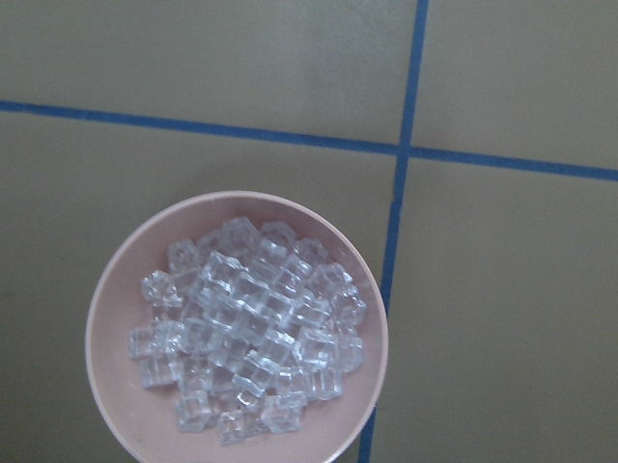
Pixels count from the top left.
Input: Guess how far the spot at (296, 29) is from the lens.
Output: Approx. 40.3 centimetres
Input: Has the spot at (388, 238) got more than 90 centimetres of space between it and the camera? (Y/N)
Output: N
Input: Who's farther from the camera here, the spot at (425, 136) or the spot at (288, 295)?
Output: The spot at (425, 136)
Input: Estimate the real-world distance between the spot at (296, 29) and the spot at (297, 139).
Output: Approx. 10.1 centimetres
